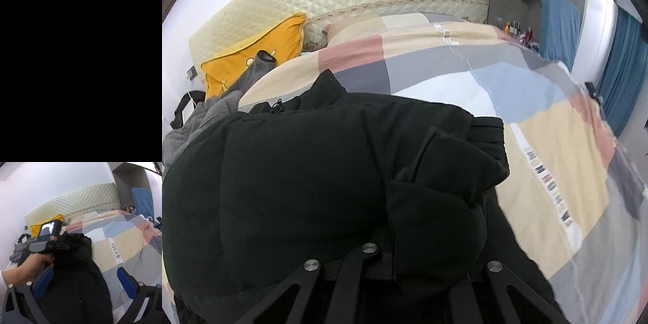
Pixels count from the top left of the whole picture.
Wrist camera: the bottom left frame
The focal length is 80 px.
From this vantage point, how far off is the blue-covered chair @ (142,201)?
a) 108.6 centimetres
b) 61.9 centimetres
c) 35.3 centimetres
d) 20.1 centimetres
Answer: b
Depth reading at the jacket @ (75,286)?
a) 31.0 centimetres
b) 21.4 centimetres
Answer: b
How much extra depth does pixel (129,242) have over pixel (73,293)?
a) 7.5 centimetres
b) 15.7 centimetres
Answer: b
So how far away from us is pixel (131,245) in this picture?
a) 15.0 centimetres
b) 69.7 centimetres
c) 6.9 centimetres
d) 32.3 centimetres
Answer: d
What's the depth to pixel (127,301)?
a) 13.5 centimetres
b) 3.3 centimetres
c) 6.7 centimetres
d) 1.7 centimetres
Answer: a
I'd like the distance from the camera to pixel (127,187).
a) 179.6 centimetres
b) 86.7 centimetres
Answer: b
